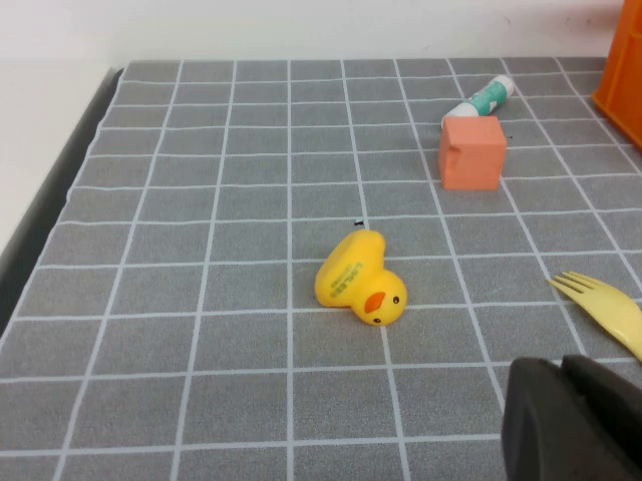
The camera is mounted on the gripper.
Prompt: With pixel (188, 399) as zero, what's the depth of pixel (38, 151)? In cm, please. Answer in a sentence.
Response: The front-to-back separation from pixel (188, 399) back to pixel (38, 151) is 17.9 centimeters.

Prompt: Measure pixel (53, 426) to pixel (38, 151), straight line. In cm, please. Answer in a sentence.
Response: The segment joining pixel (53, 426) and pixel (38, 151) has a length of 26.6 centimeters.

Prompt: From this vantage point, how far off is pixel (53, 426)? In cm, please. Answer in a sentence.
Response: Pixel (53, 426) sits 29.0 centimeters from the camera.

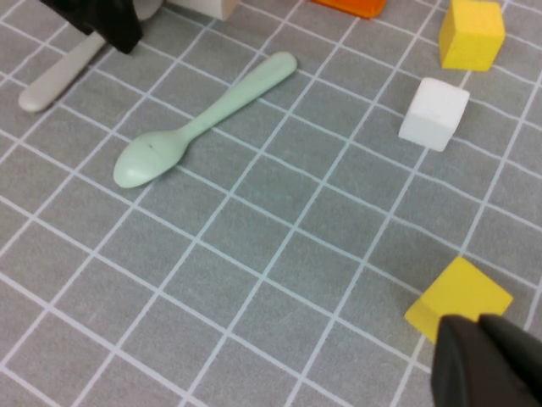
Prompt: Measure pixel (442, 204) to pixel (118, 318), straight line. In cm, please. Answer in a sentence.
Response: The segment joining pixel (442, 204) and pixel (118, 318) has a length of 21.0 centimeters.

Prompt: From this vantage point, how far off is pixel (118, 318)? In cm, please. Answer in a sentence.
Response: Pixel (118, 318) sits 29.3 centimeters from the camera.

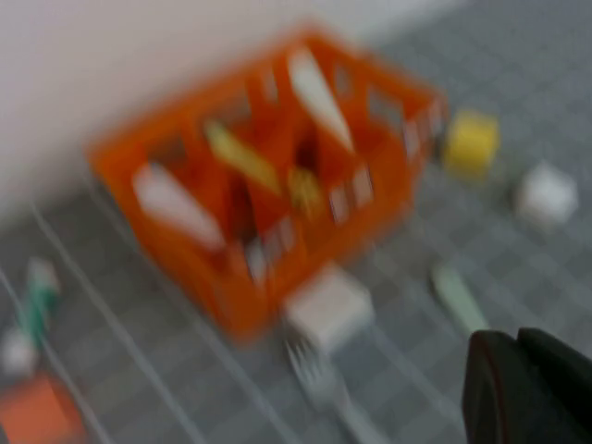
Prompt: Measure pixel (188, 373) to pixel (336, 81), straight line. In cm, please. Answer in a sentence.
Response: The segment joining pixel (188, 373) and pixel (336, 81) has a length of 27.4 centimeters.

Prompt: From this vantage point, how far off is pixel (399, 314)? In cm, please. Answer in a sentence.
Response: Pixel (399, 314) sits 43.1 centimeters from the camera.

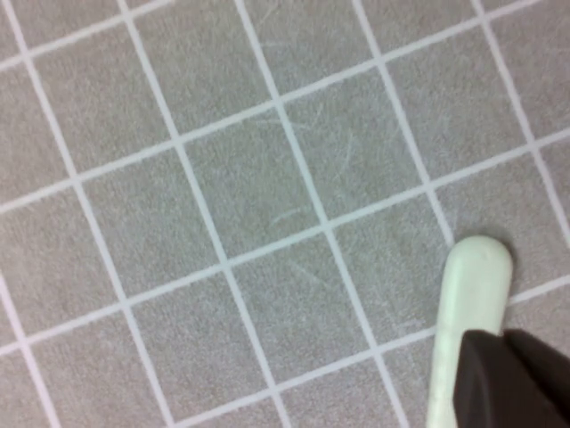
Prompt: Measure pixel (347, 373) to pixel (315, 156), straight line. In cm, please. Answer in a sentence.
Response: The segment joining pixel (347, 373) and pixel (315, 156) has a length of 7.8 centimeters.

Prompt: From this vantage point, how far off is pixel (309, 218)? In cm, please. Answer in a sentence.
Response: Pixel (309, 218) sits 19.3 centimeters from the camera.

